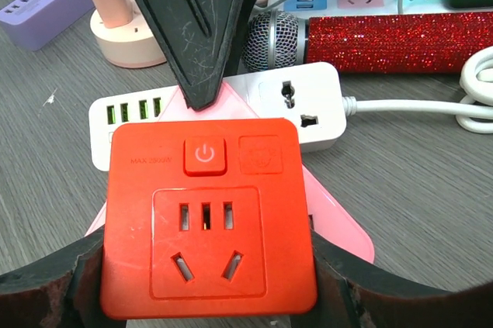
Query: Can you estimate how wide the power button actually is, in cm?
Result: 1.3 cm
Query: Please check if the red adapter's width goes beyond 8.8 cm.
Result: no
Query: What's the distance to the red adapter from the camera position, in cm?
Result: 9.7 cm
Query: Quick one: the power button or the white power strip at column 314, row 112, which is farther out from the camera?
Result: the white power strip
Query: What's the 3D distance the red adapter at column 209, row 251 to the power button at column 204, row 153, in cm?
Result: 3.0 cm
